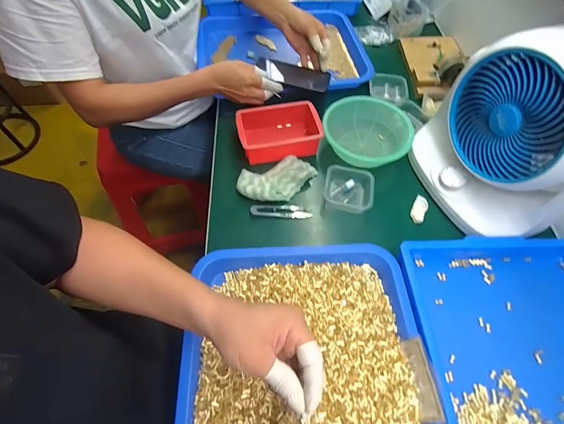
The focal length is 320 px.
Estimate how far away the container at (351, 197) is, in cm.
55.4
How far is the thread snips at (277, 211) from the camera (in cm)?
53.9
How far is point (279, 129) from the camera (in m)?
0.57
